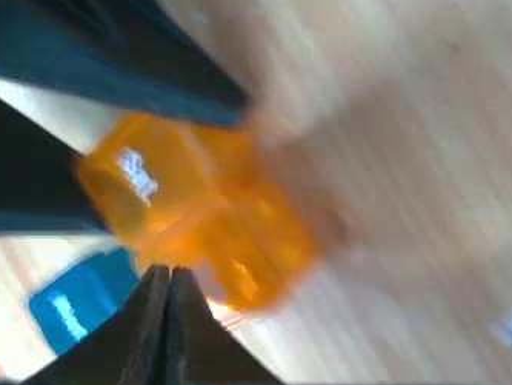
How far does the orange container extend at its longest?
It's 5.6 centimeters long.
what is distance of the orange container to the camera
Close to 14.1 centimeters.
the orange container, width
Just about 4.0 centimeters.
